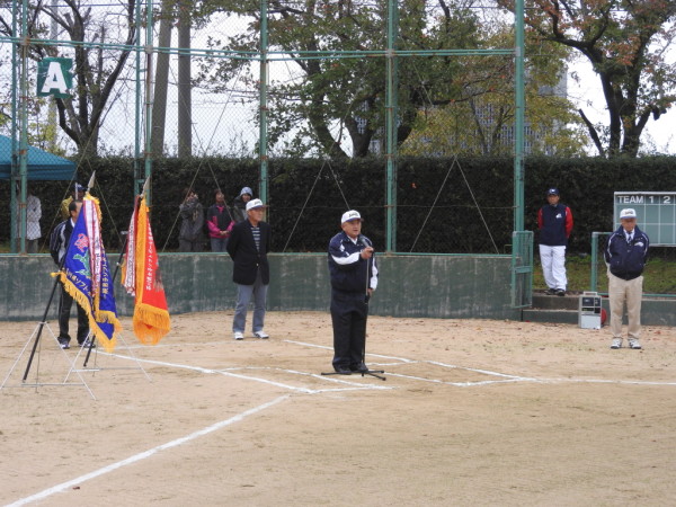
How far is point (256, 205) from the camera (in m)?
20.925
